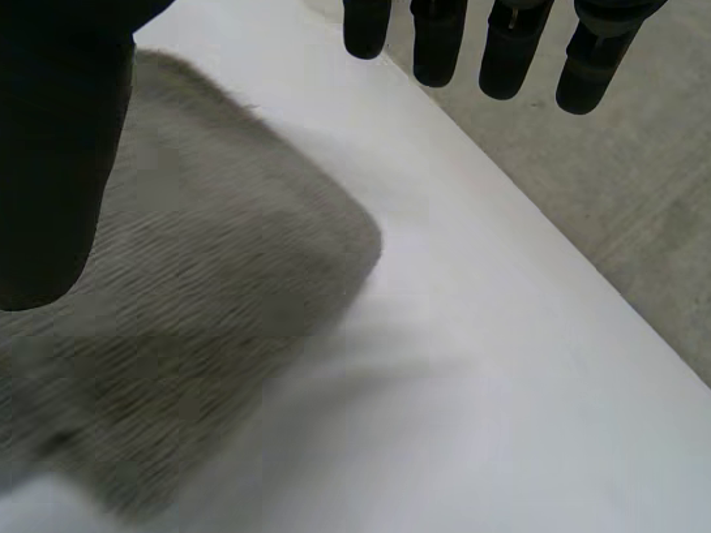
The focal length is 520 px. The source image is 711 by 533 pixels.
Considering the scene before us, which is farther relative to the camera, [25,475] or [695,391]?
[695,391]

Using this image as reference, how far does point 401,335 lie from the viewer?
1.014 ft

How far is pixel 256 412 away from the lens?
215 millimetres

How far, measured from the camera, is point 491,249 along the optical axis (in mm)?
495

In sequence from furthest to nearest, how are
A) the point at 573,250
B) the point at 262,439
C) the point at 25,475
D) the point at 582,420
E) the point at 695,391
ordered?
the point at 573,250 > the point at 695,391 > the point at 582,420 > the point at 262,439 > the point at 25,475

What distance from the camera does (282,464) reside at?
20.4cm

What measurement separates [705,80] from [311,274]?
54.6 cm

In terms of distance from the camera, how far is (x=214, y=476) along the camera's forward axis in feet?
0.610

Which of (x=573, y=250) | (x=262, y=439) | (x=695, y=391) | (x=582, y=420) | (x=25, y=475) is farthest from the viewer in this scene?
(x=573, y=250)

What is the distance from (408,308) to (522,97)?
0.520 meters

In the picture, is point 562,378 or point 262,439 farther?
point 562,378

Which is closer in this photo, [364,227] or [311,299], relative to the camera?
[311,299]

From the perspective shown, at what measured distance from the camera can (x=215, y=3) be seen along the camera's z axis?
0.574 m

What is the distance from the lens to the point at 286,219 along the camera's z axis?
13.02 inches

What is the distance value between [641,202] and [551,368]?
34.9 cm

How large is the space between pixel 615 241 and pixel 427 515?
0.533 meters

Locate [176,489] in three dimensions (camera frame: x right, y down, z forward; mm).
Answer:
(-62, 77, 175)

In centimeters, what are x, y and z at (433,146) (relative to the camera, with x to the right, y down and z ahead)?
(9.6, -14.8, 63.7)

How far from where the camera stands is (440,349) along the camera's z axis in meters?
0.322

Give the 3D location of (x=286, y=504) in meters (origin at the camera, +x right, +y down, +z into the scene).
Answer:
(-0.026, 0.090, 0.192)

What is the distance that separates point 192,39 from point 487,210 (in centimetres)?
34.7

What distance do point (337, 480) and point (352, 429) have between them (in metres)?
0.028

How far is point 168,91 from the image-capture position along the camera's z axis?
1.221 ft
